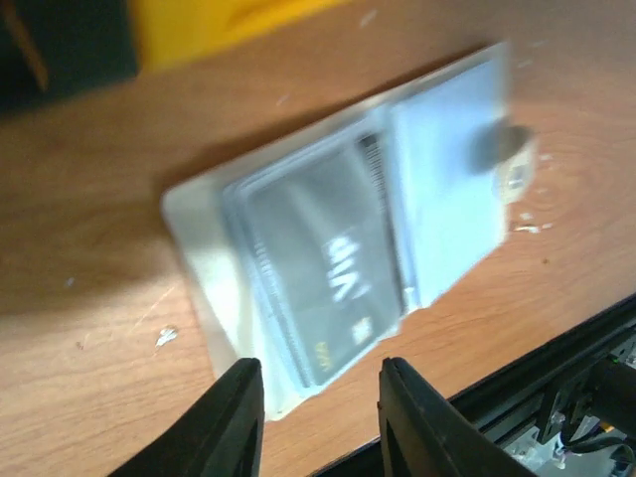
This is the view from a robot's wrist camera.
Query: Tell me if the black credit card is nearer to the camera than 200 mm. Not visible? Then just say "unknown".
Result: Yes.
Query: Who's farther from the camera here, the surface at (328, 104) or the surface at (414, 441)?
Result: The surface at (328, 104).
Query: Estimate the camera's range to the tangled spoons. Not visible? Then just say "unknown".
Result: unknown
